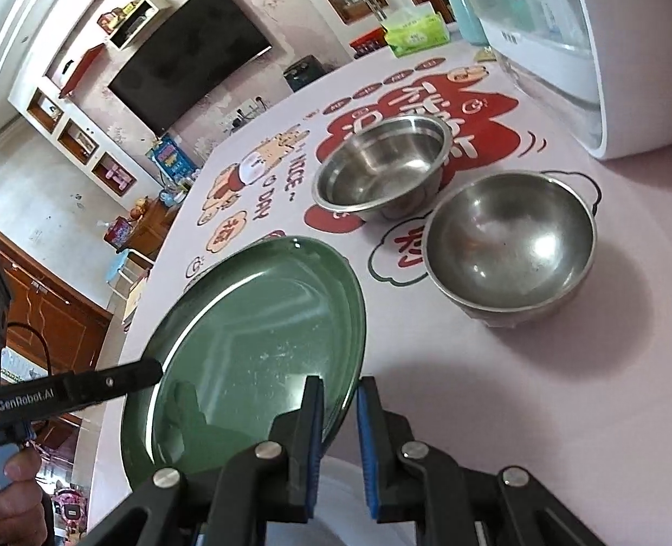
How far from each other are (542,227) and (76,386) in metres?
0.285

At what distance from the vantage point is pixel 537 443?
14.6cm

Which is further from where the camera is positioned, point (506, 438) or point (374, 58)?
point (374, 58)

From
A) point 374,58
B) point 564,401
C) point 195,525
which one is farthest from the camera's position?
point 374,58

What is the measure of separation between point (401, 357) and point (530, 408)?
0.100 metres

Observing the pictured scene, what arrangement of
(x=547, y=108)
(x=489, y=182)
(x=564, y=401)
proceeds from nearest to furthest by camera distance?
(x=564, y=401) → (x=489, y=182) → (x=547, y=108)

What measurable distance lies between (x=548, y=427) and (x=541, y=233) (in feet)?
0.397

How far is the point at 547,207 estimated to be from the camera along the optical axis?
180 millimetres

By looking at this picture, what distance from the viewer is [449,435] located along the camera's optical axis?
0.178m

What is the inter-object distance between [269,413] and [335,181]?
266mm

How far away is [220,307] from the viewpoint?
213 millimetres

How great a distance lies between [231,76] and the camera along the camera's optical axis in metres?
1.856

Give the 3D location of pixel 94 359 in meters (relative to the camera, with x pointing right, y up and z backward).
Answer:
(-2.531, -0.841, -2.706)

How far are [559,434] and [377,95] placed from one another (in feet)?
1.879

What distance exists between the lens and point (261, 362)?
0.556ft

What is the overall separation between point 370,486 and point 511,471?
1.38 inches

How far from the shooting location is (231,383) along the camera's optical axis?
0.174m

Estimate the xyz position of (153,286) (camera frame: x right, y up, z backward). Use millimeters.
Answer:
(-363, -20, -588)

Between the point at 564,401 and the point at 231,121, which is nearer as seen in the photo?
the point at 564,401

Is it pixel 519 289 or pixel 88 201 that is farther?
pixel 88 201

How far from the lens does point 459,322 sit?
22.1cm

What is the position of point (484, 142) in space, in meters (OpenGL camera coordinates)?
(0.160, 0.144, -0.316)

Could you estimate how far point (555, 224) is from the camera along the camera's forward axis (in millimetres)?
175
